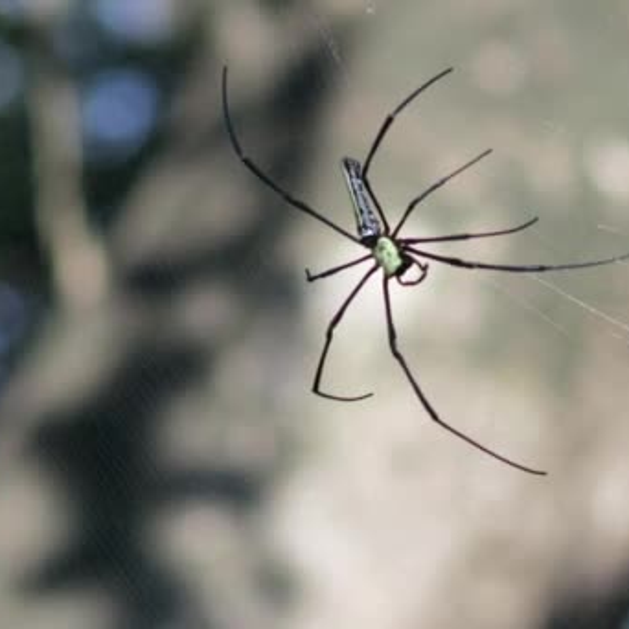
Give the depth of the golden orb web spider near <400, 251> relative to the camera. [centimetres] 46.8 cm.
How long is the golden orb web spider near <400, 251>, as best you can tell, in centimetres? 14.0 cm.
